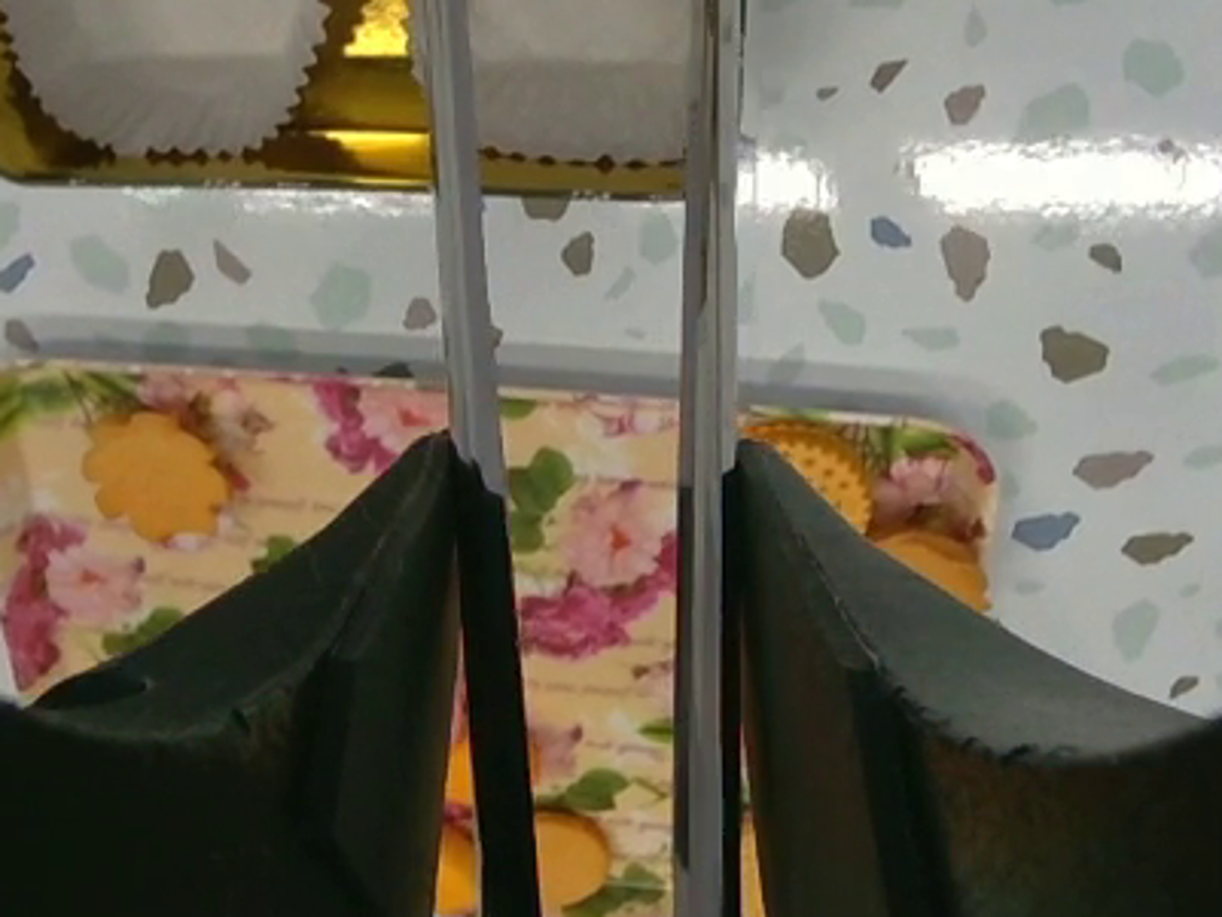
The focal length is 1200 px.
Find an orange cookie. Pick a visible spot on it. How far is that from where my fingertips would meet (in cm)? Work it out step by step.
Where the fingertips would meet: pixel (597, 467), depth ≈ 14.9 cm
Orange cookie: pixel (833, 455), depth ≈ 32.3 cm
Forward = object depth - fingertip depth = 32.3 - 14.9 = 17.4 cm
Right of the fingertips ≈ 6.2 cm
Down from the fingertips ≈ 1.8 cm
Straight-line distance = √(forward² + right² + down²) = √(17.4² + 6.2² + 1.8²) = 18.6 cm
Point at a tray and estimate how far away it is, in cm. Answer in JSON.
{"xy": [257, 455], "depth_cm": 35.2}
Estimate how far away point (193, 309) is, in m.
0.338
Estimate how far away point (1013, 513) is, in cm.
34.2
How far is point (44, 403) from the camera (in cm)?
35.3
